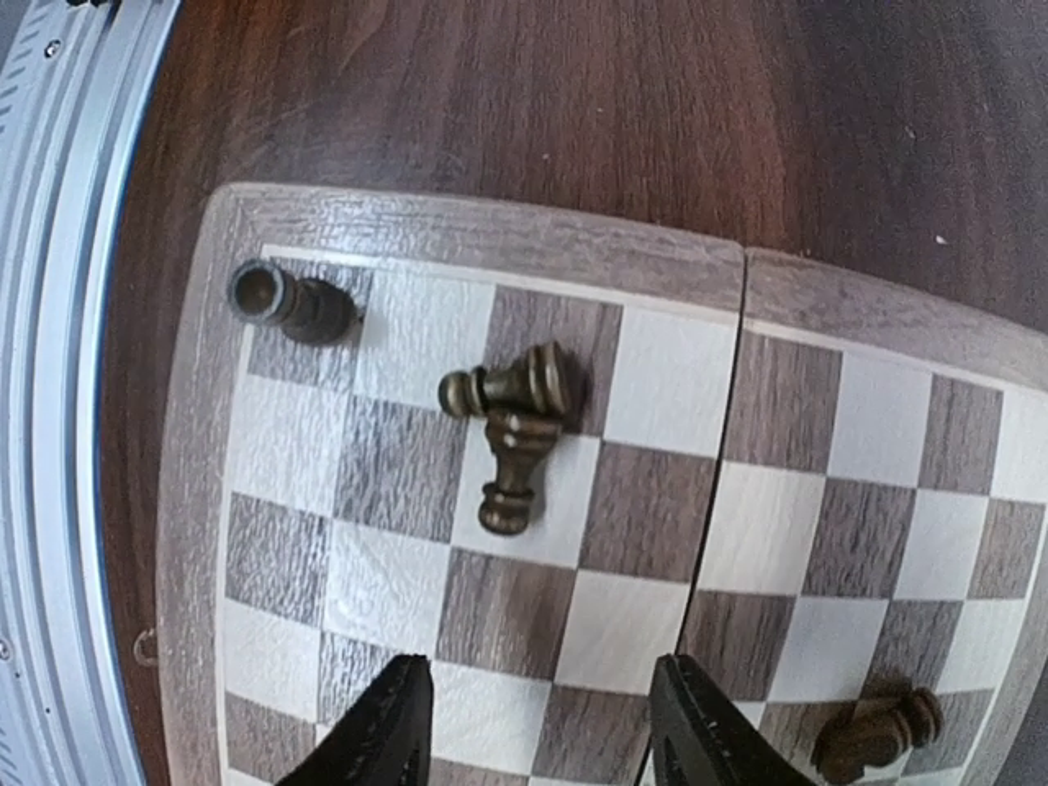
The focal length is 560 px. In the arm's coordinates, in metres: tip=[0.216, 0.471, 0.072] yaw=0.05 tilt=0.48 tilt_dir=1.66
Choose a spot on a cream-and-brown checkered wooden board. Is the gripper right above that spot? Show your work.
Cream-and-brown checkered wooden board: at (871, 555)
Where the gripper would land: (543, 629)
Error right in the image ≈ 0.085 m
Error up in the image ≈ 0.012 m
Image right, in the arm's axes = (cos(yaw), sin(yaw)) = (cos(0.05), sin(0.05)) = (0.999, 0.050)
Image up, in the arm's axes = (-sin(yaw), cos(yaw)) = (-0.050, 0.999)
Move = error right × image right + error up × image up = 0.085 × (0.999, 0.050) + 0.012 × (-0.050, 0.999) = (0.084, 0.016) m
New position = tip + move = (0.216, 0.471) + (0.084, 0.016) = (0.300, 0.487) m
Distance to move = √(0.084² + 0.016²) = 0.086 m
Lined up (within 0.02 m)? 0.086 ≥ 0.02, so no
